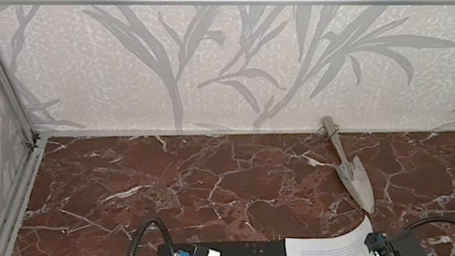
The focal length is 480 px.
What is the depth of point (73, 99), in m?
1.19
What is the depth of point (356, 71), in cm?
114.8
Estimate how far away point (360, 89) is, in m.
1.18
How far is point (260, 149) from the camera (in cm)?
121.1
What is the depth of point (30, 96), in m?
1.18
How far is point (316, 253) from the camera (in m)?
1.01
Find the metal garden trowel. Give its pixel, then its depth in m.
(352, 172), 1.153 m
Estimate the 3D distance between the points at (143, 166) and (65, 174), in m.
0.19
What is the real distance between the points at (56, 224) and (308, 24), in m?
0.71
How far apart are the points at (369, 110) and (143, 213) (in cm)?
62.7
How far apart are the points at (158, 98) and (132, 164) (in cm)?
17.7
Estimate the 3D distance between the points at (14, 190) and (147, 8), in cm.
55.6
